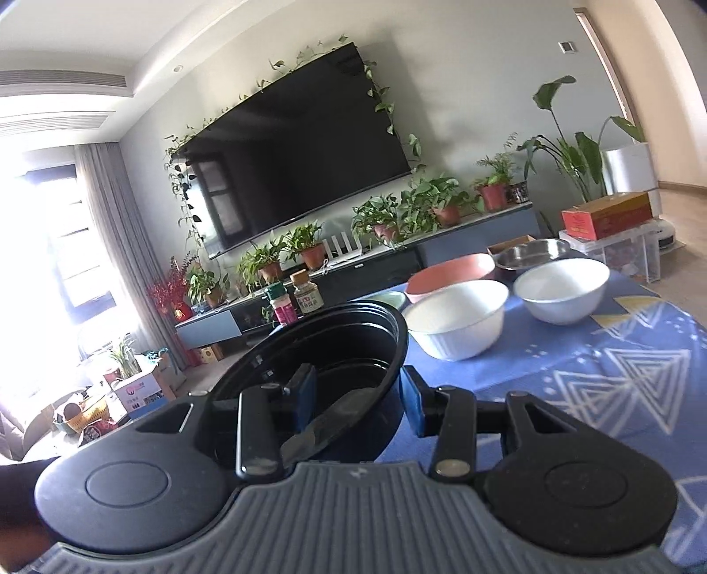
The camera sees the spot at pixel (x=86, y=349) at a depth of 1.7 meters.
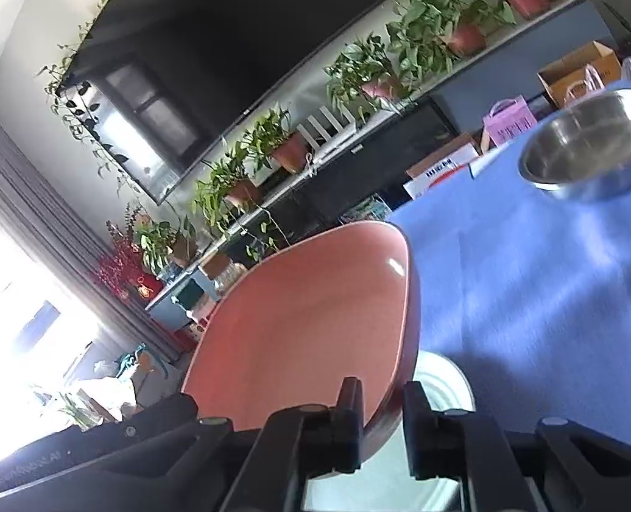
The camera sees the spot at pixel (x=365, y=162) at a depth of 1.6 meters.
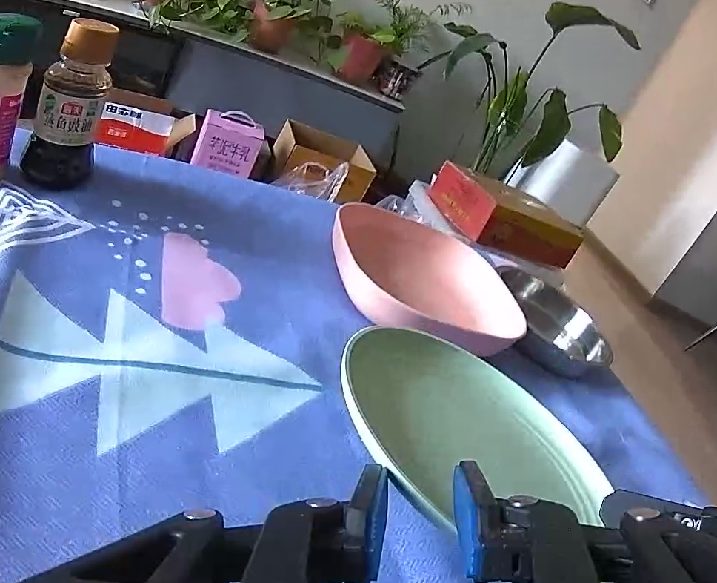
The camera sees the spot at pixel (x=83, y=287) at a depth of 0.2 meters.
